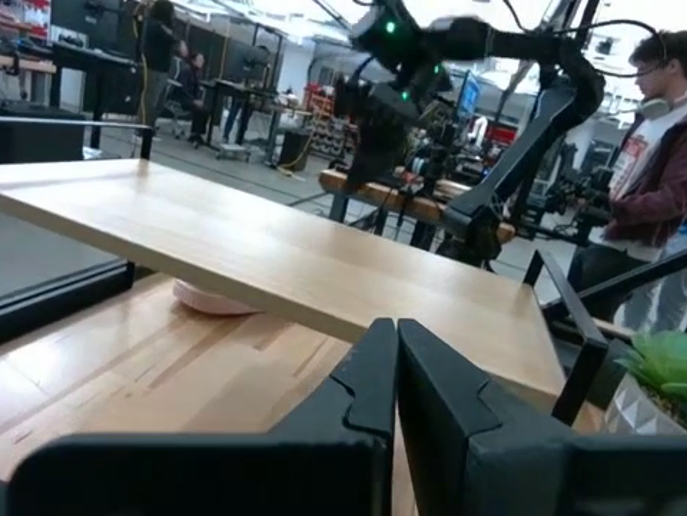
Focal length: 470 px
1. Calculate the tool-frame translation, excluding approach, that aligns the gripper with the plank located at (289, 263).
5.7 cm left, 4.9 cm down.
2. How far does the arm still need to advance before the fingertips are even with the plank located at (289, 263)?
18.8 cm.
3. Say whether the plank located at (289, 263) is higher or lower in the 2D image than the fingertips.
Higher.
